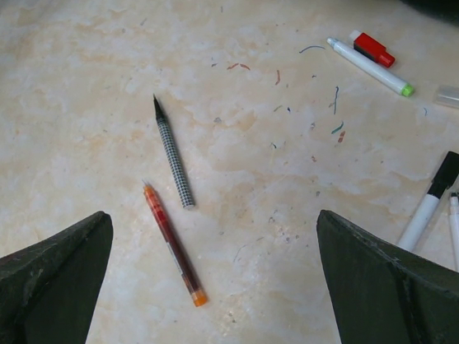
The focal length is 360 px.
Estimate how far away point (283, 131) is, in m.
0.30
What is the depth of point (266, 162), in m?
0.30
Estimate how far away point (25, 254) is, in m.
0.10
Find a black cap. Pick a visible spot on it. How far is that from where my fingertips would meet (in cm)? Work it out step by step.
Where the fingertips would meet: pixel (214, 219), depth ≈ 14.9 cm
Black cap: pixel (456, 160), depth ≈ 24.1 cm
Forward = object depth - fingertip depth = 24.1 - 14.9 = 9.2 cm
Right of the fingertips ≈ 16.2 cm
Down from the fingertips ≈ -2.8 cm
Total distance = √(forward² + right² + down²) = √(9.2² + 16.2² + (-2.8)²) = 18.8 cm
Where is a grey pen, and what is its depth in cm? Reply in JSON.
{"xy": [164, 128], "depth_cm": 33.4}
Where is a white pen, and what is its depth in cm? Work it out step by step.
Pixel: (361, 61)
Edges: (327, 40), (411, 93)
Span in pixels = √((411 - 327)² + (93 - 40)²) = 99 px
Real span ≈ 8.1 cm
Distance from the camera = focal length × real span / span in pixels = 360 × 8.1 / 99 = 29.5 cm
